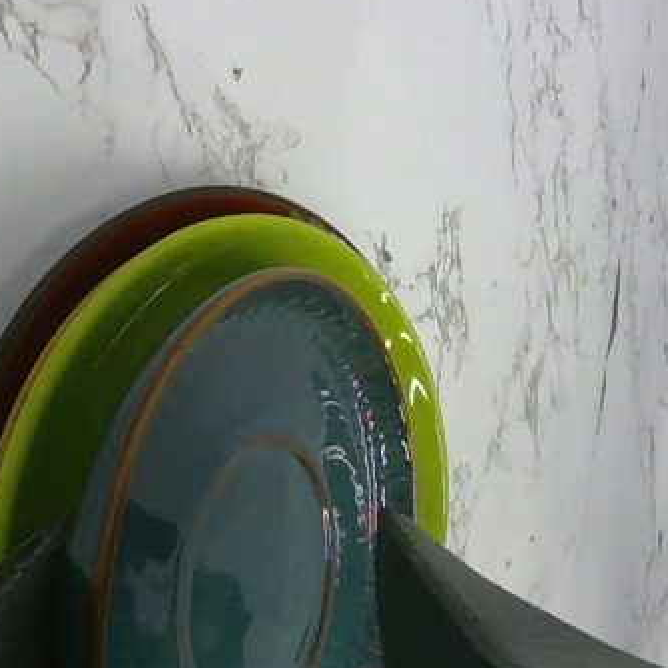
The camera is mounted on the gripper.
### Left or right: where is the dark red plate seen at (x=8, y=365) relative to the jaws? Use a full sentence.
To reach the dark red plate seen at (x=8, y=365), the hand has to go left.

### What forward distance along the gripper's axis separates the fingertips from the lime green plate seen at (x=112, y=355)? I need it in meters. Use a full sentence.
Depth-wise, along the approach, the lime green plate seen at (x=112, y=355) lies in front of the fingers by 0.022 m.

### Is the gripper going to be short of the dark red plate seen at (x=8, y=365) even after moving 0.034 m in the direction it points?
no

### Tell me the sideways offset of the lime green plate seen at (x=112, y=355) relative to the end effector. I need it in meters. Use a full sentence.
To line the gripper up with the lime green plate seen at (x=112, y=355), it needs to move 0.021 m to the left.

